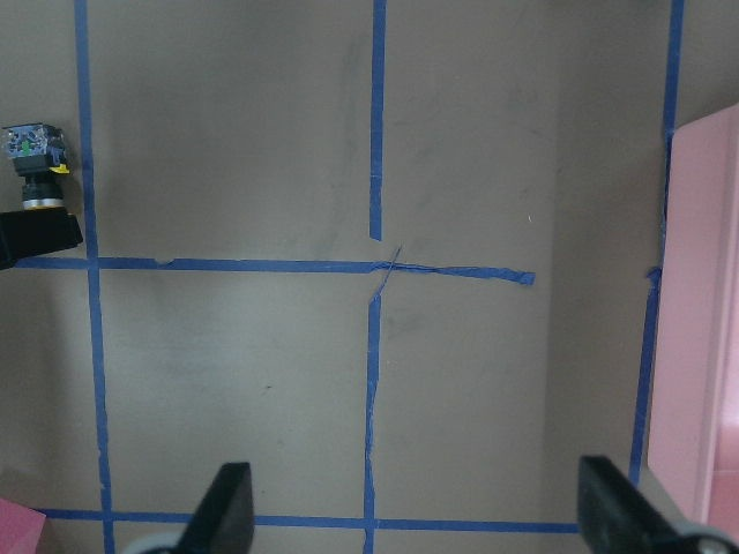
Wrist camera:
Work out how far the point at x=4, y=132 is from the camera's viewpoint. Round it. 0.42 metres
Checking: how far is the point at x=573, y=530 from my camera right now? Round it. 0.49 metres
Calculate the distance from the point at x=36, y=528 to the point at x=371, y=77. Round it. 0.50 metres
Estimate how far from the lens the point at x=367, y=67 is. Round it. 0.43 metres
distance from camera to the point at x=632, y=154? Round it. 0.44 metres
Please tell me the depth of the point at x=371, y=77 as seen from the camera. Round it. 0.43 metres
